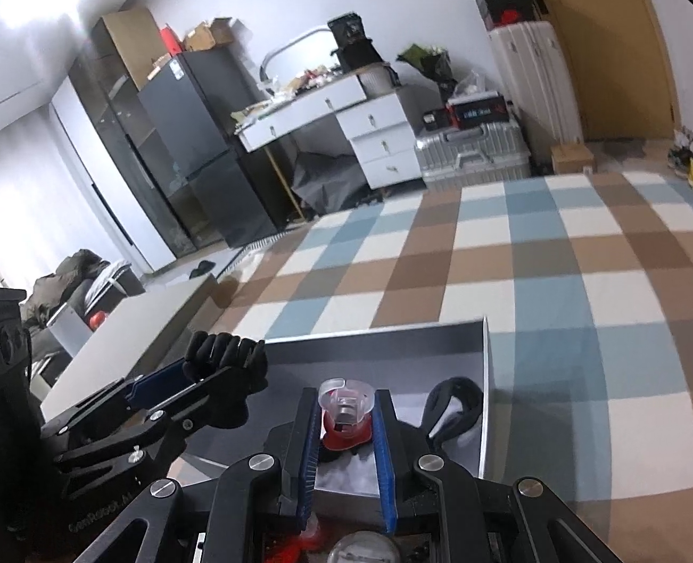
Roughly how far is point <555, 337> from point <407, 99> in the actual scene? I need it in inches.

65.7 inches.

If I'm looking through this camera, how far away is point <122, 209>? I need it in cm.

255.7 centimetres.

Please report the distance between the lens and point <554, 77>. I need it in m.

1.015 metres.

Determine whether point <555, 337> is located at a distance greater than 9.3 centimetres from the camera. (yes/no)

Yes.

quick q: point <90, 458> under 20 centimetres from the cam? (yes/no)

Yes.

